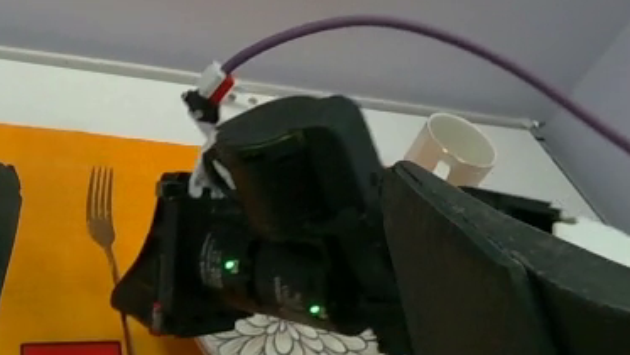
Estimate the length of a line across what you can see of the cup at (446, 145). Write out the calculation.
True span ≈ 7.9 cm
Edges: (420, 131), (490, 169)
Apparent span = √((490 − 420)² + (169 − 131)²) = 80 px
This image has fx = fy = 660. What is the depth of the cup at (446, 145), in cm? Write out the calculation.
Distance from the camera = focal length × true span ÷ apparent span = 660 × 7.9 ÷ 80 = 65.2 cm
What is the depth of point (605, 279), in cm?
7.9
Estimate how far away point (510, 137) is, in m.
0.980
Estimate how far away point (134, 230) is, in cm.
59.7
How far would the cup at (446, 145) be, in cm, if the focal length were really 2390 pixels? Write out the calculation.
Distance from the camera = focal length × true span ÷ apparent span = 2390 × 7.9 ÷ 80 = 236.0 cm
